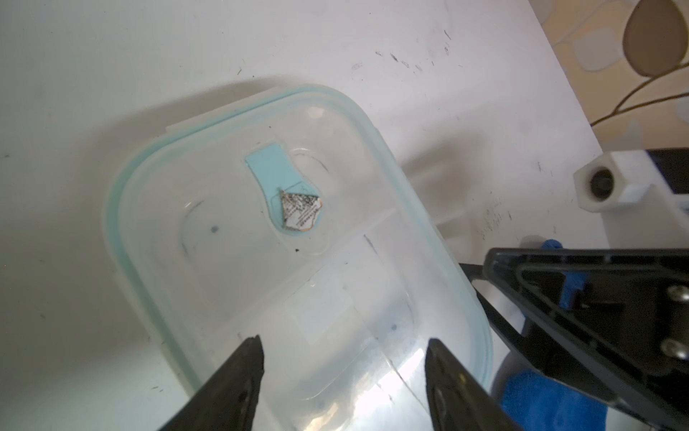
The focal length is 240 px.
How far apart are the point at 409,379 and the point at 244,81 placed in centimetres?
25.7

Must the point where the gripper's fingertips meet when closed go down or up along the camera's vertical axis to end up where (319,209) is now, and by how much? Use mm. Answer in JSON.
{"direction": "up", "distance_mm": 55}

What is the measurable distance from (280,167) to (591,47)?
1.783ft

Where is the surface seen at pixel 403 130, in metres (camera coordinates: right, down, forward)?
(0.059, -0.079, 0.239)

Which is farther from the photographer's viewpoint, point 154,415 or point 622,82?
point 622,82

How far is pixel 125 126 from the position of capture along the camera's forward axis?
0.16 meters

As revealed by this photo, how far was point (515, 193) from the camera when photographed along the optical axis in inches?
11.03

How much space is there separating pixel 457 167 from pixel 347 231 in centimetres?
14.4

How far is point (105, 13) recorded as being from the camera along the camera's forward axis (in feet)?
0.55

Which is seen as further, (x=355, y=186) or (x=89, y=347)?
(x=355, y=186)

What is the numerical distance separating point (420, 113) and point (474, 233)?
0.13m

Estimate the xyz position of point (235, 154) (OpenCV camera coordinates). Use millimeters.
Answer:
(-80, -42, 177)

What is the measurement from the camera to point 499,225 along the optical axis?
0.852 feet

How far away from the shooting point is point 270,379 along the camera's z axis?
157mm

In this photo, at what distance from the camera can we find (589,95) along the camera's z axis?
0.41m

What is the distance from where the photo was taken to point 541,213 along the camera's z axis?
29.0 cm

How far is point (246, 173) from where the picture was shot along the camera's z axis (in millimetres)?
177

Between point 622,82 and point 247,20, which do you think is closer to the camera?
point 247,20

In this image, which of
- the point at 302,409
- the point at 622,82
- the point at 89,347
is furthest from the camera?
the point at 622,82

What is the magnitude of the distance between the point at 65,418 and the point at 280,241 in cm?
13.5

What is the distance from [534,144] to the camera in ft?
1.02

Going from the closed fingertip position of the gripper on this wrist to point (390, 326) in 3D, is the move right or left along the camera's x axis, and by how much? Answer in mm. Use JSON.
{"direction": "right", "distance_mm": 37}

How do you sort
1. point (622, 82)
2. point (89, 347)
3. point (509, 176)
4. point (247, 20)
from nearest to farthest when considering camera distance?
point (89, 347), point (247, 20), point (509, 176), point (622, 82)

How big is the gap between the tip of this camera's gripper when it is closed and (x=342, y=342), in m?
0.09

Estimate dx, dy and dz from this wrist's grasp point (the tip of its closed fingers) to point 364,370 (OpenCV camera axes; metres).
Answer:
(0.015, 0.057, 0.084)

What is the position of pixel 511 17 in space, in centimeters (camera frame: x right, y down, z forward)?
(24.9, -27.5, 35.6)

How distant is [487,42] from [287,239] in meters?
0.36
